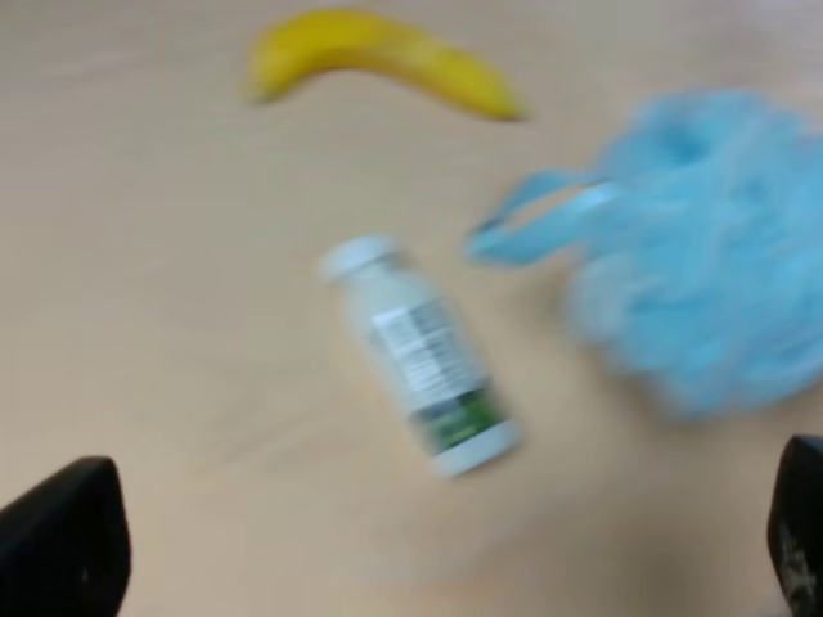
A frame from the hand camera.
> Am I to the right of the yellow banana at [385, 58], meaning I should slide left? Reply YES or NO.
YES
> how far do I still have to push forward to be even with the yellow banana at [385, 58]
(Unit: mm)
approx. 447mm
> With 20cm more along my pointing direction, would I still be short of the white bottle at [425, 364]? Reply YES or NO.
YES
